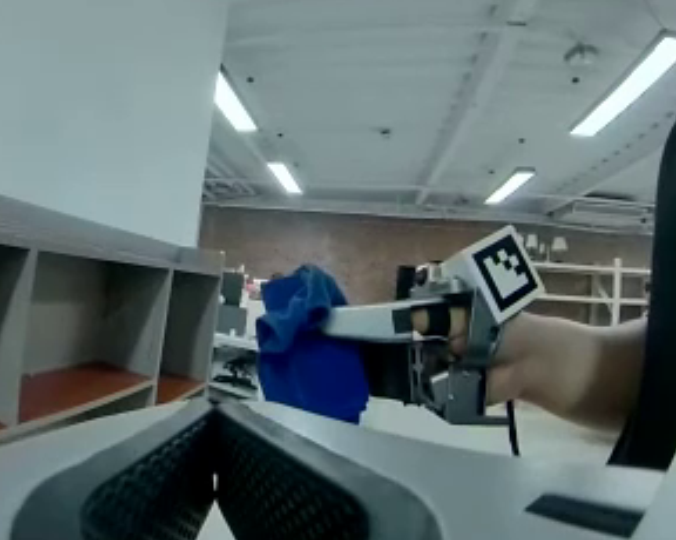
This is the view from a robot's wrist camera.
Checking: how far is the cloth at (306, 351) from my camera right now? It's 28.6 cm away.
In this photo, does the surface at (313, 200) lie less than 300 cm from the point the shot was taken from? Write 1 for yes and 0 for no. 0
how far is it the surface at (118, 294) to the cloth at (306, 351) It comes to 49.0 cm.
